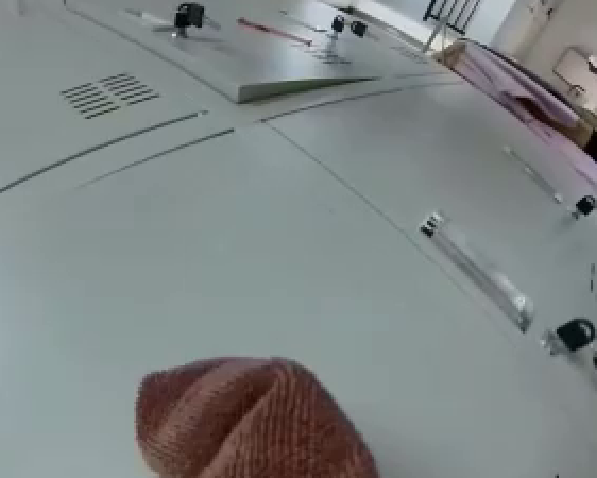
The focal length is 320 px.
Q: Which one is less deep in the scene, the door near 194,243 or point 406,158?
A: The door near 194,243
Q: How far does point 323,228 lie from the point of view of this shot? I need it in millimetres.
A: 180 mm
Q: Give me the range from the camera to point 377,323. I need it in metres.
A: 0.151 m
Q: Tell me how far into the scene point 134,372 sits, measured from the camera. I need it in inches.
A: 4.0 in
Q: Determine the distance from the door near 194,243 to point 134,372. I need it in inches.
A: 2.6 in
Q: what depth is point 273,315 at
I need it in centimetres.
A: 13.5 cm
